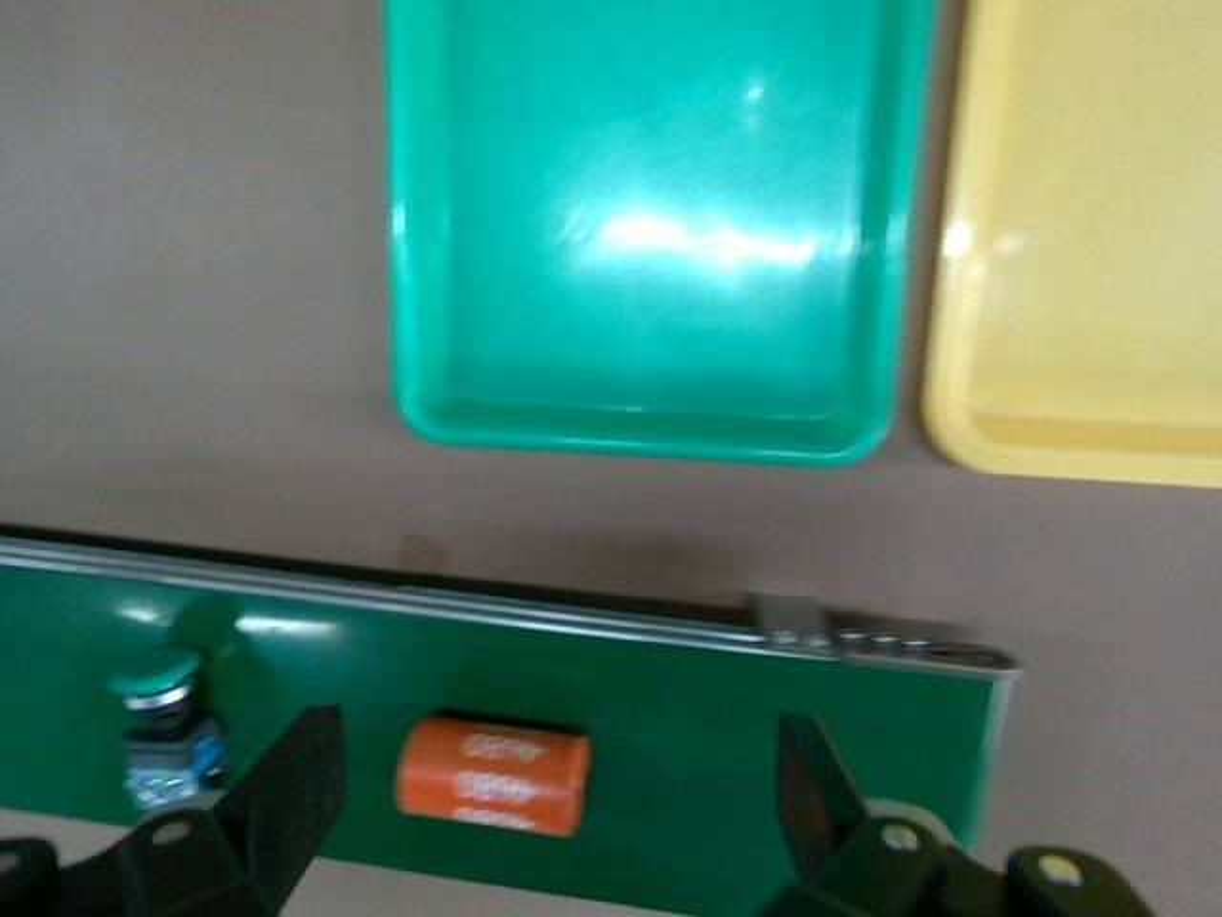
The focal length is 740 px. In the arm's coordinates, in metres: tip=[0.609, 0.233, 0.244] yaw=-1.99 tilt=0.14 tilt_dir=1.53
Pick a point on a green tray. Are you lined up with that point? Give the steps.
Green tray: at (652, 195)
Spot straight below the gripper: (651, 495)
Gap right in the picture ≈ 0.002 m
Gap up in the picture ≈ 0.156 m
Picture right, in the arm's axes = (cos(yaw), sin(yaw)) = (cos(-1.99), sin(-1.99)) = (-0.407, -0.913)
Picture up, in the arm's axes = (-sin(yaw), cos(yaw)) = (0.913, -0.407)
Move = gap right · picture right + gap up · picture up = 0.002 · (-0.407, -0.913) + 0.156 · (0.913, -0.407) = (0.142, -0.065) m
New position = tip + move = (0.609, 0.233) + (0.142, -0.065) = (0.751, 0.168) m
Length of the move = √(0.142² + (-0.065)²) = 0.156 m
Lined up (within 0.02 m)? 0.156 ≥ 0.02, so no
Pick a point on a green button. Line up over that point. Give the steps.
Green button: at (159, 669)
Spot straight below the gripper: (651, 495)
Gap right in the picture ≈ -0.244 m
Gap up in the picture ≈ -0.078 m
Picture right, in the arm's axes = (cos(yaw), sin(yaw)) = (cos(-1.99), sin(-1.99)) = (-0.407, -0.913)
Picture up, in the arm's axes = (-sin(yaw), cos(yaw)) = (0.913, -0.407)
Move = gap right · picture right + gap up · picture up = -0.244 · (-0.407, -0.913) + (-0.078) · (0.913, -0.407) = (0.028, 0.255) m
New position = tip + move = (0.609, 0.233) + (0.028, 0.255) = (0.637, 0.488) m
Length of the move = √(0.028² + 0.255²) = 0.257 m
Lined up before the move (within 0.02 m)? 0.257 ≥ 0.02, so no
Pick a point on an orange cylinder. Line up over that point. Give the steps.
Orange cylinder: at (464, 772)
Spot straight below the gripper: (651, 495)
Gap right in the picture ≈ -0.079 m
Gap up in the picture ≈ -0.114 m
Picture right, in the arm's axes = (cos(yaw), sin(yaw)) = (cos(-1.99), sin(-1.99)) = (-0.407, -0.913)
Picture up, in the arm's axes = (-sin(yaw), cos(yaw)) = (0.913, -0.407)
Move = gap right · picture right + gap up · picture up = -0.079 · (-0.407, -0.913) + (-0.114) · (0.913, -0.407) = (-0.072, 0.119) m
New position = tip + move = (0.609, 0.233) + (-0.072, 0.119) = (0.537, 0.352) m
Length of the move = √((-0.072)² + 0.119²) = 0.139 m
Lined up before the move (within 0.02 m)? 0.139 ≥ 0.02, so no
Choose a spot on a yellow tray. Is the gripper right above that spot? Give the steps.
Yellow tray: at (1075, 344)
Spot straight below the gripper: (651, 495)
Gap right in the picture ≈ 0.209 m
Gap up in the picture ≈ 0.080 m
Picture right, in the arm's axes = (cos(yaw), sin(yaw)) = (cos(-1.99), sin(-1.99)) = (-0.407, -0.913)
Picture up, in the arm's axes = (-sin(yaw), cos(yaw)) = (0.913, -0.407)
Move = gap right · picture right + gap up · picture up = 0.209 · (-0.407, -0.913) + 0.080 · (0.913, -0.407) = (-0.012, -0.223) m
New position = tip + move = (0.609, 0.233) + (-0.012, -0.223) = (0.597, 0.010) m
Length of the move = √((-0.012)² + (-0.223)²) = 0.223 m
Lined up (within 0.02 m)? 0.223 ≥ 0.02, so no
